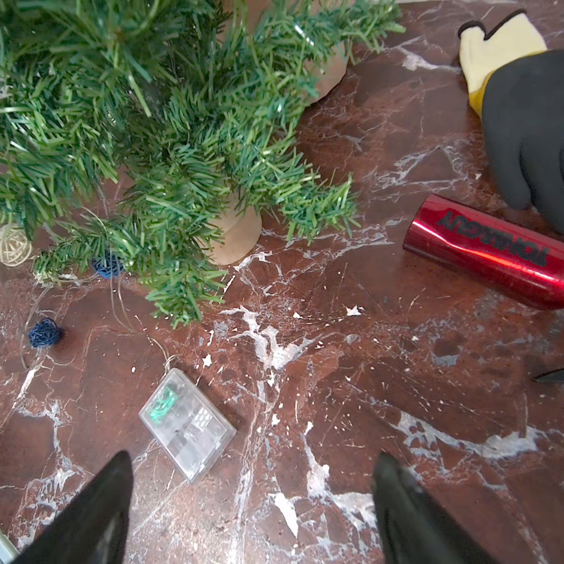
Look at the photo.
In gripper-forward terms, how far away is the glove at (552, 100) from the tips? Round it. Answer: roughly 24 centimetres
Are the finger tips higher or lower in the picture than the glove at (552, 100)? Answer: lower
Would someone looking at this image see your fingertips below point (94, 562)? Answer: no
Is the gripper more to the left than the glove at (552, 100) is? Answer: yes
